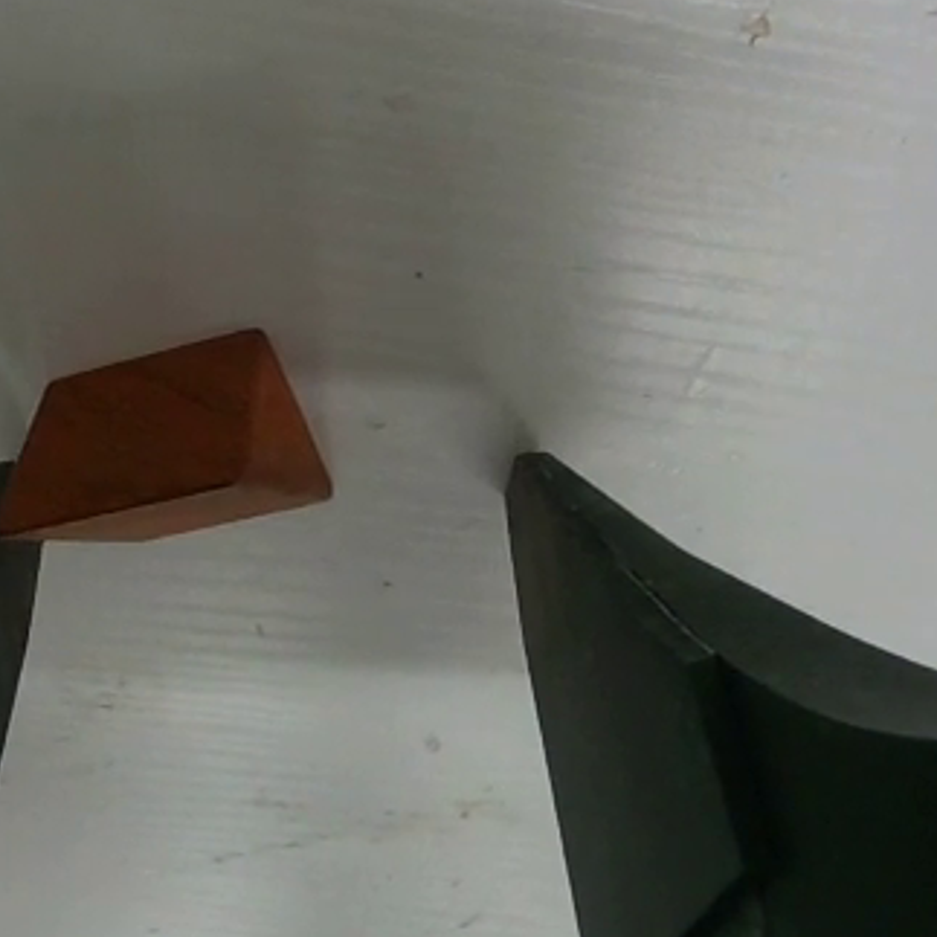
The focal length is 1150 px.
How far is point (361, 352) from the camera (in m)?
0.141
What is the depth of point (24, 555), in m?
0.140
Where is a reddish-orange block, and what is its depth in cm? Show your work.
Location: (187, 439)
Edges: (13, 476), (299, 413)
Size in the image = √((299 - 13)² + (476 - 413)²) = 293 px
Physical size ≈ 3.4 cm
Depth = focal length × physical size / size in the image = 1150 × 3.4 / 293 = 13.3 cm
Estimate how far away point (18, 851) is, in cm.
20.4
